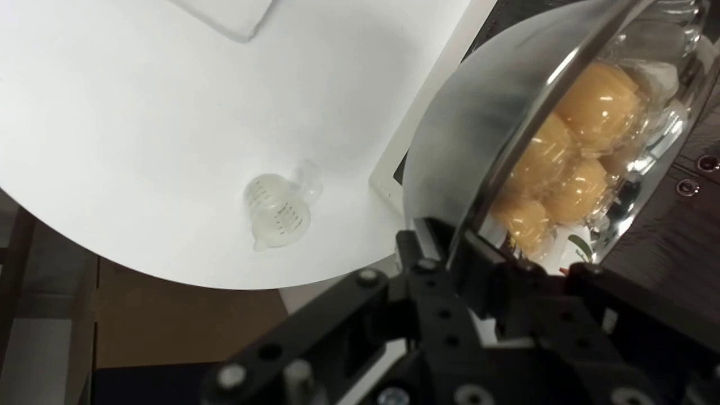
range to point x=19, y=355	135 centimeters
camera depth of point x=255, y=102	55 centimeters
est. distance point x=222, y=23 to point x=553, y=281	47 centimeters
